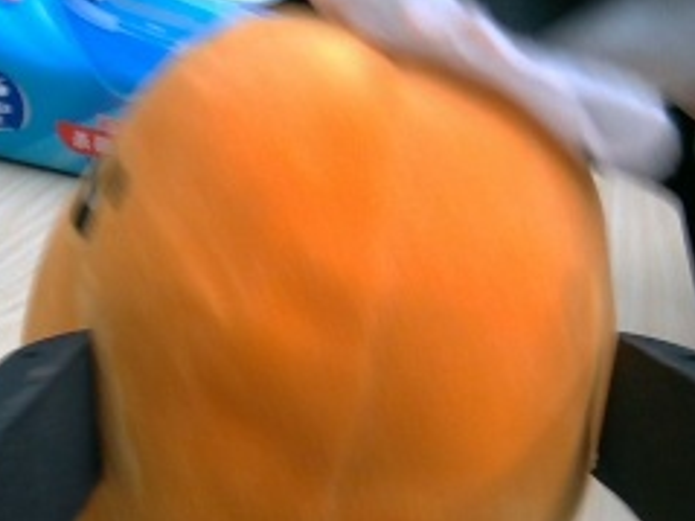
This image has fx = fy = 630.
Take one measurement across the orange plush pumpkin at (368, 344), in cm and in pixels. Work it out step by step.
Real span ≈ 7.3 cm
Edges: (97, 344), (612, 344)
Span in pixels = 612 − 97 = 515 px
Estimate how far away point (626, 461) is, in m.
0.091
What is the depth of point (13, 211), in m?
0.267
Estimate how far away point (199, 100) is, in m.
0.081
